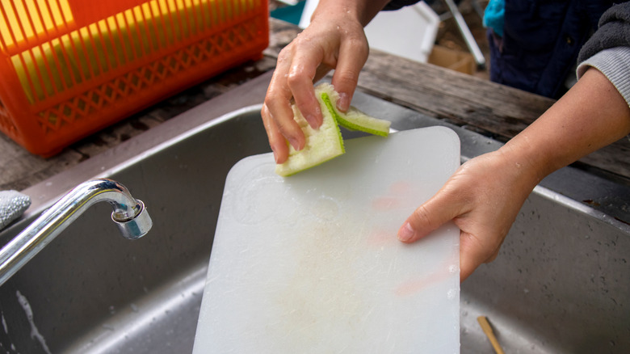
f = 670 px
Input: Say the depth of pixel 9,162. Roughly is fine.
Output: About 72 cm.
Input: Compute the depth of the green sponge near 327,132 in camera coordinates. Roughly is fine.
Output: About 61 cm.
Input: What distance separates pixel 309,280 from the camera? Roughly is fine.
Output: About 56 cm.
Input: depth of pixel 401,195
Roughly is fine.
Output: About 60 cm.
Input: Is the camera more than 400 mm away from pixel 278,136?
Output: Yes.
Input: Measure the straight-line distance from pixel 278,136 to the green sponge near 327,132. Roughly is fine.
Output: About 5 cm.
